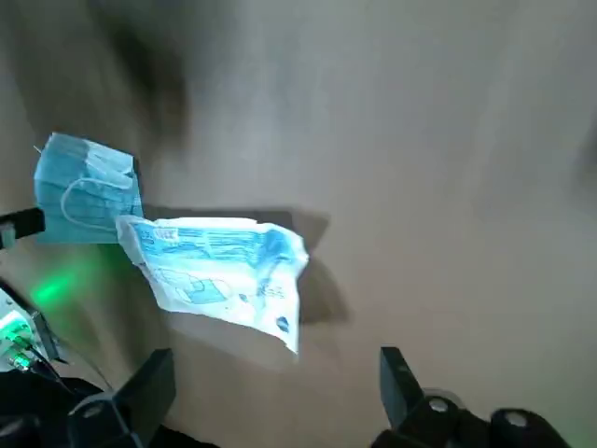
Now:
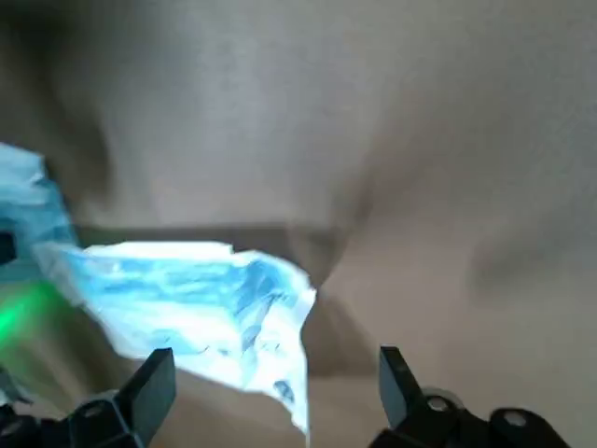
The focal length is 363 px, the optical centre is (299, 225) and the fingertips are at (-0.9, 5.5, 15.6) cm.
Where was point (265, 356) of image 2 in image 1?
[271, 299]
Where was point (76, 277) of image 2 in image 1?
[143, 241]
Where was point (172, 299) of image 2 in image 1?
[211, 257]
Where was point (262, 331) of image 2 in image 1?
[270, 282]
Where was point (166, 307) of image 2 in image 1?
[206, 264]
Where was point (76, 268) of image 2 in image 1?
[144, 234]
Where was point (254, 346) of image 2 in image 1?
[264, 292]
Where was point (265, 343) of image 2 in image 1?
[272, 290]
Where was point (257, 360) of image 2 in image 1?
[266, 303]
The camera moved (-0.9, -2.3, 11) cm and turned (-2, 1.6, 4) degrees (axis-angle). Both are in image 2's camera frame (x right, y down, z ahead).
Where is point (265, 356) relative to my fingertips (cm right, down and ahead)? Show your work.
Same point in image 1: (271, 299)
Lens distortion: small
Corrected for the turn = (271, 299) rotated by (2, -1.6, -4) degrees = (266, 288)
Disparity in y = 288 - 356 = -68 px
Pixels from centre = 288 - 225 = 63 px
Depth = (focal length * move down - pixels from centre * move ahead) / disparity = (363 * (-2.3) - 63 * 11) / (-68) = (-834.9 - 693) / (-68) = -1527.9 / (-68) = 22.5 cm
Right of the camera = (x - centre x) * depth / focal length = (265 - 299) * 22.5 / 363 = -2.1 cm
Down from the camera = (y - centre y) * depth / focal length = (356 - 225) * 22.5 / 363 = 8.1 cm
Offset = (right, down, depth) - fingertips = (-2.1, 8.1, 22.5) - (-0.9, 5.5, 15.6) = (-1.2, 2.6, 6.9) cm
Would the fingertips close on that exact spot? no
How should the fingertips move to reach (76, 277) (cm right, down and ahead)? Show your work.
Same point in image 1: (143, 241)
Lens distortion: small
Corrected for the turn = (143, 241) rotated by (2, -1.6, -4) degrees = (132, 240)
Disparity in x = 132 - 76 = 56 px
Pixels from centre = 132 - 299 = -167 px
Depth = (focal length * move right - pixels from centre * move ahead) / disparity = (363 * (-0.9) - (-167) * 11) / 56 = (-326.7 - (-1837)) / 56 = 1510.3 / 56 = 27.0 cm
Right of the camera ≈ -16.8 cm
Down from the camera ≈ 3.9 cm
Offset = (right, down, depth) - fingertips = (-16.8, 3.9, 27.0) - (-0.9, 5.5, 15.6) = (-15.9, -1.6, 11.4) cm
Would the fingertips close on that exact spot? no
